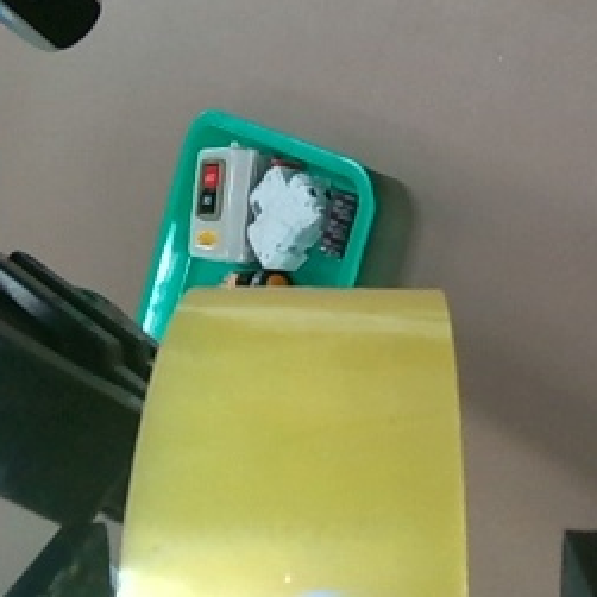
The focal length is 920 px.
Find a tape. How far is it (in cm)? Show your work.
Location: (293, 531)
Endpoints: (124, 541), (464, 541)
Size in pixels = 464 - 124 = 340 px
True size ~ 5.9 cm
Distance from the camera = focal length * true size / size in pixels = 920 * 5.9 / 340 = 16.0 cm
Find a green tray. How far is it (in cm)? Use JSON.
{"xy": [177, 269], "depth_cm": 90.0}
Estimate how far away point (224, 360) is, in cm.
18.1
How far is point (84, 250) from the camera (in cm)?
105.6
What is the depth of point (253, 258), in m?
0.799
